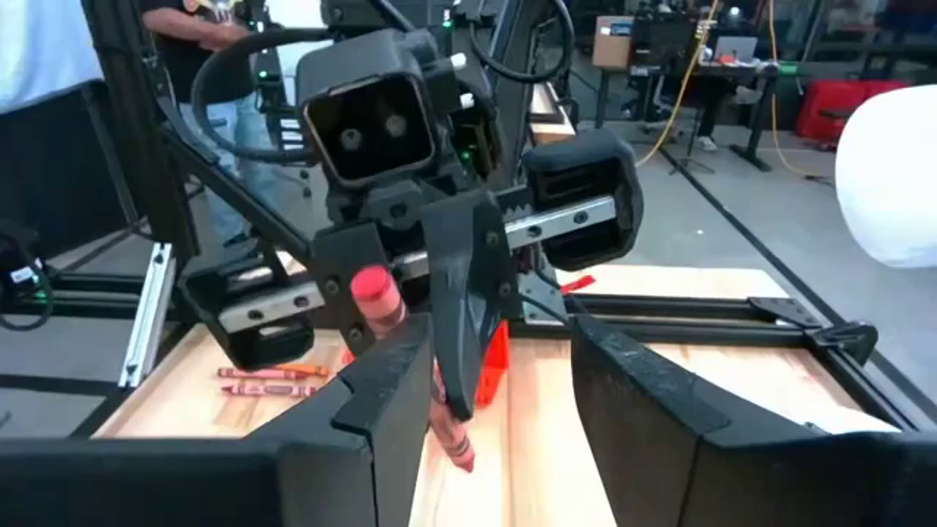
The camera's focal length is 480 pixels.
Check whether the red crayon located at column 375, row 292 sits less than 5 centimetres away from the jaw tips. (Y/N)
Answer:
Y
